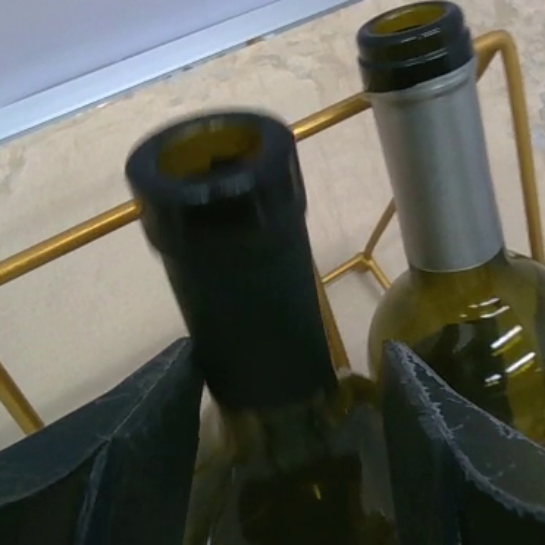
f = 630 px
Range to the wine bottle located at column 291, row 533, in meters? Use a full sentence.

Relative to the camera, the wine bottle located at column 291, row 533 sits at a depth of 0.138 meters.

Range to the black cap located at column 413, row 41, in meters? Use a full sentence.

Relative to the camera, the black cap located at column 413, row 41 sits at a depth of 0.145 meters.

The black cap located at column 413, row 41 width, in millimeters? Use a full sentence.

The span of the black cap located at column 413, row 41 from edge to edge is 26 millimeters.

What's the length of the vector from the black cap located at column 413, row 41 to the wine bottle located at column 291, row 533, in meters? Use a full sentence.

The distance of the black cap located at column 413, row 41 from the wine bottle located at column 291, row 533 is about 0.114 meters.

